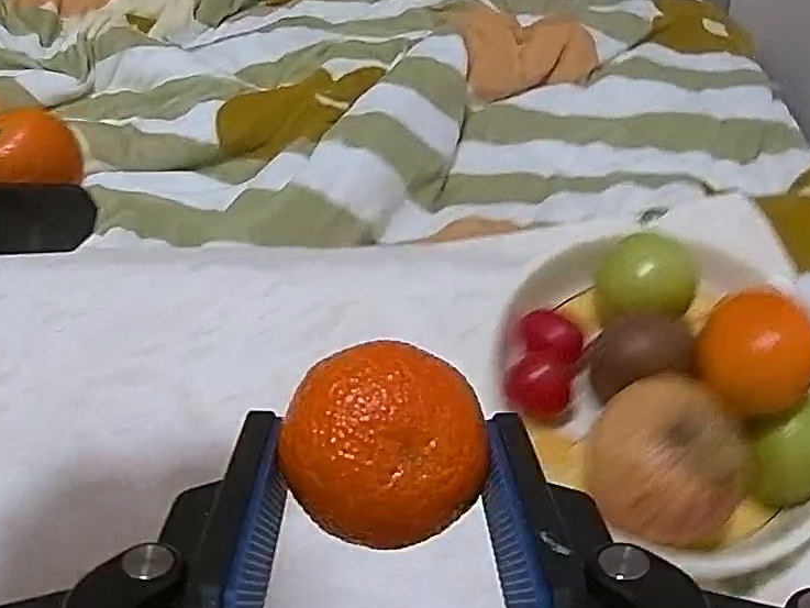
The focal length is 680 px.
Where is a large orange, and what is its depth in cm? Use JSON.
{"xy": [379, 434], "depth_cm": 10.1}
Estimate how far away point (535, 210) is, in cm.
66.0
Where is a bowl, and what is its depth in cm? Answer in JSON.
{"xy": [563, 275], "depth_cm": 35.3}
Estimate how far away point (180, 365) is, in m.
0.345
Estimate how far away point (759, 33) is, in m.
1.090
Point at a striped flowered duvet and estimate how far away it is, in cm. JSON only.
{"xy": [252, 87], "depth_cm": 83.3}
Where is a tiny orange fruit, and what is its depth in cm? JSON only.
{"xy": [25, 146], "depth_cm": 16.0}
